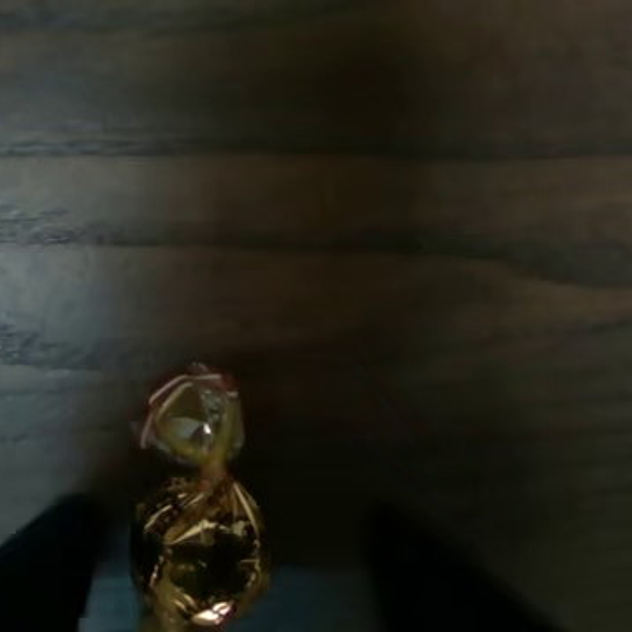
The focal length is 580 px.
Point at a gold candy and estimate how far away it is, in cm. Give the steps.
Pixel: (199, 525)
Edges: (141, 501), (250, 494)
Span in the image = sqrt((250 - 141)^2 + (501 - 494)^2) = 109 px
True span: about 1.7 cm
Distance from the camera = focal length * true span / span in the image = 580 * 1.7 / 109 = 9.0 cm
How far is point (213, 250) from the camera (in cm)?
9.3
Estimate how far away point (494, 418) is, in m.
0.10
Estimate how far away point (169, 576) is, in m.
0.07
